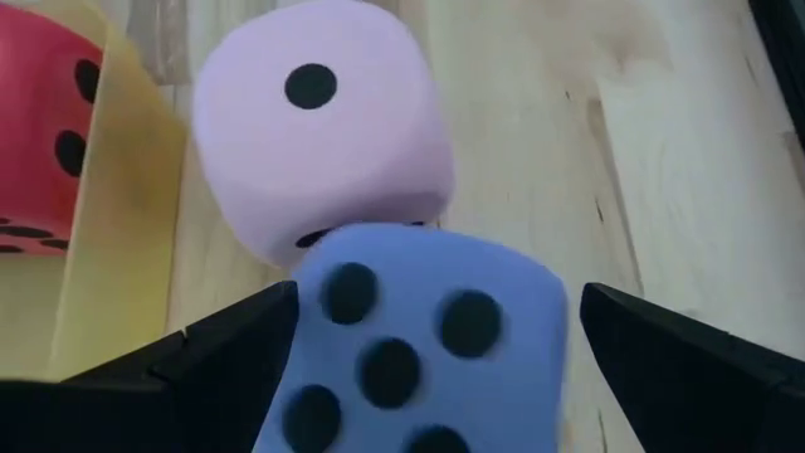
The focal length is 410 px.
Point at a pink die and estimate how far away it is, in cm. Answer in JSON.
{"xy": [322, 140], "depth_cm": 12.5}
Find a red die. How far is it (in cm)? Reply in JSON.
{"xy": [48, 57], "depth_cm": 14.7}
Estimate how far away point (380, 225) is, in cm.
11.8
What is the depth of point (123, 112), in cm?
16.1
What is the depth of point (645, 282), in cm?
19.0
